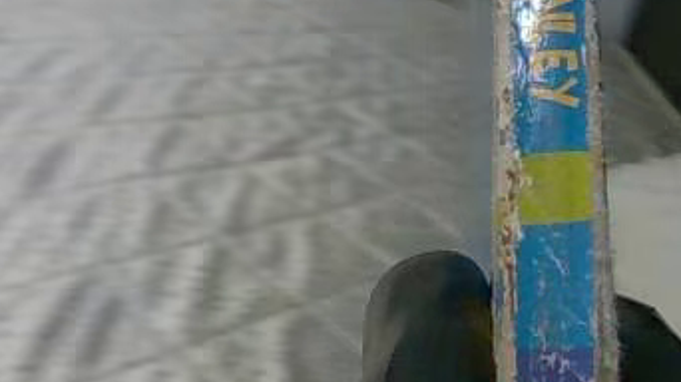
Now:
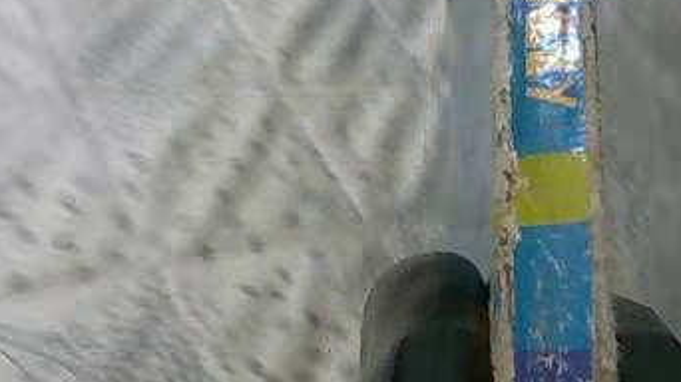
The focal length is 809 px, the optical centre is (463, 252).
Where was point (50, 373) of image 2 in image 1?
out of view
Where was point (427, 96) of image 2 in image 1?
[175, 370]
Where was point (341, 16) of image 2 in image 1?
[83, 313]
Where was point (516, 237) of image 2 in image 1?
moved
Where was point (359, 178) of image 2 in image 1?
out of view
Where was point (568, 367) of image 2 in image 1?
moved
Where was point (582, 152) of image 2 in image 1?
moved
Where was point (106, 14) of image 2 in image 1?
out of view
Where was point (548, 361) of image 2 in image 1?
moved
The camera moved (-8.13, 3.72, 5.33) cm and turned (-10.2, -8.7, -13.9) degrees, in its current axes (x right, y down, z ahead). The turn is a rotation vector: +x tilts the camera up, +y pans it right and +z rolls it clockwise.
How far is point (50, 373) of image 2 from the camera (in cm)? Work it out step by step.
Same point in image 1: out of view, so can't triangulate
Estimated depth ≈ 28.1 cm
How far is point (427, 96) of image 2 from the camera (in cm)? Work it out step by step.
Same point in image 1: (175, 370)
Lens distortion: small
Without the rotation = (175, 370) rotated by (10.2, 8.7, 13.9) degrees = (305, 170)
Parallax in x = 305 − 427 = -122 px
Pixels from centre = 305 − 463 = -158 px
Depth = (focal length × move right − pixels from centre × move ahead) / parallax = (809 × (-8.13) − (-158) × 5.33) / (-122) = (-6577.17 − (-842.14)) / (-122) = -5735.03 / (-122) = 47.0 cm
